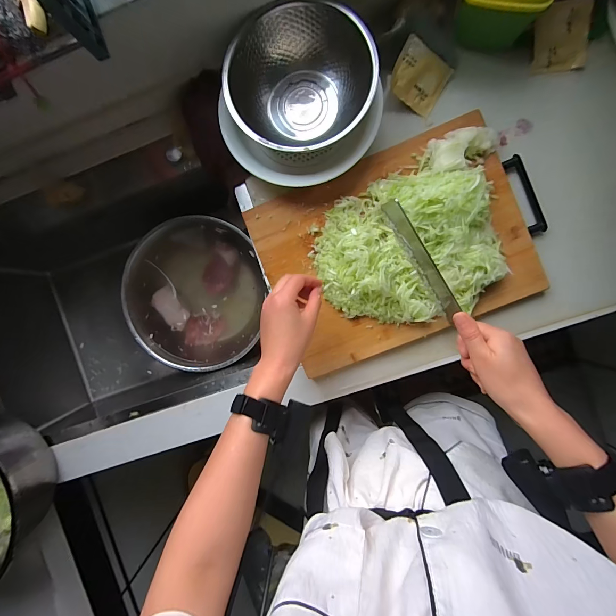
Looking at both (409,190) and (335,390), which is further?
(335,390)

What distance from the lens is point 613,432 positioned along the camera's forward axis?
1195mm

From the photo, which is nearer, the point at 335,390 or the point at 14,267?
the point at 335,390

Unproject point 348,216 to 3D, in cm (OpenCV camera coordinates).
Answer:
(6.4, -14.3, 49.9)

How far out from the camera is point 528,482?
0.337m

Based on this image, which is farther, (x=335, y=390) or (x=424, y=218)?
(x=335, y=390)

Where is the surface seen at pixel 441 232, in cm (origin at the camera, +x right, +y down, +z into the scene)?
(19.0, -10.8, 45.9)

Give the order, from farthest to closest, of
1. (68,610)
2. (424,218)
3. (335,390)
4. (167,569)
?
1. (68,610)
2. (335,390)
3. (424,218)
4. (167,569)

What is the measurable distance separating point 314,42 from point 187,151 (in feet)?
0.847

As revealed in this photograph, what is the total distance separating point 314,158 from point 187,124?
0.690 feet

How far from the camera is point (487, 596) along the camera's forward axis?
19.9 centimetres

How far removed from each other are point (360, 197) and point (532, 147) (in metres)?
0.280

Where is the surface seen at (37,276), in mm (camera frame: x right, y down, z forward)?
(-641, -75, 744)

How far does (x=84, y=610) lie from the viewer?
68.3 centimetres

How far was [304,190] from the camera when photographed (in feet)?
1.683

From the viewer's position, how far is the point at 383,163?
1.656 ft

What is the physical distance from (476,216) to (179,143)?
0.480 metres

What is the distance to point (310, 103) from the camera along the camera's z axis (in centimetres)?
50.3

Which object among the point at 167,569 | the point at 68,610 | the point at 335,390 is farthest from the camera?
the point at 68,610

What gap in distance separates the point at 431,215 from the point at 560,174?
259mm

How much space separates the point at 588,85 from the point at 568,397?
1.281m

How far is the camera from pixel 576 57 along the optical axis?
48.1 centimetres

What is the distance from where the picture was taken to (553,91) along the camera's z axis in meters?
0.496
